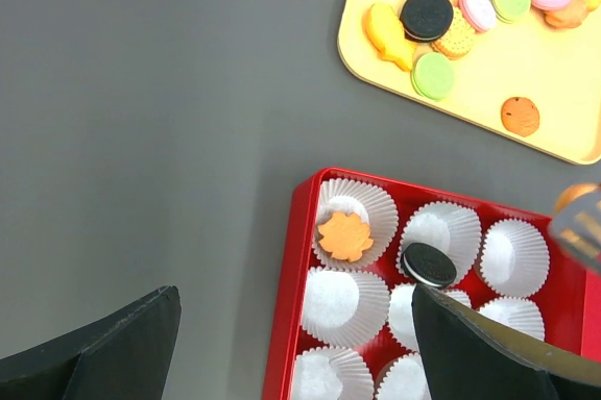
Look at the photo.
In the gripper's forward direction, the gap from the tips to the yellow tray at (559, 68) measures 33.1 centimetres.
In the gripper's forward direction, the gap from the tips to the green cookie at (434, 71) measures 28.0 centimetres.
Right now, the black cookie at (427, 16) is 32.9 centimetres from the gripper tips.
